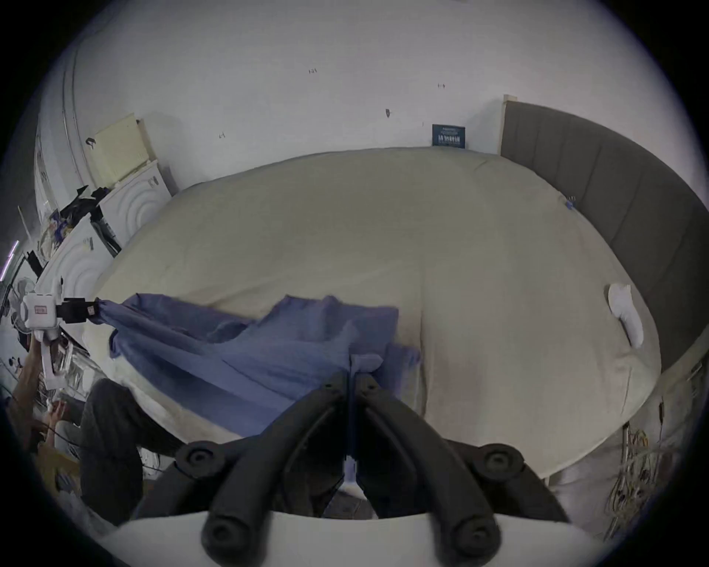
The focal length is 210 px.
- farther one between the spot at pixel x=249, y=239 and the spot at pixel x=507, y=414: The spot at pixel x=249, y=239
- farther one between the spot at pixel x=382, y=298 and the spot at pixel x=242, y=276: The spot at pixel x=242, y=276
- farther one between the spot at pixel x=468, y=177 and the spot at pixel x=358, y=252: The spot at pixel x=468, y=177
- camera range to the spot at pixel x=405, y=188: 49.9 centimeters
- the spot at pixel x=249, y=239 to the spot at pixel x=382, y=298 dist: 33.4 centimeters
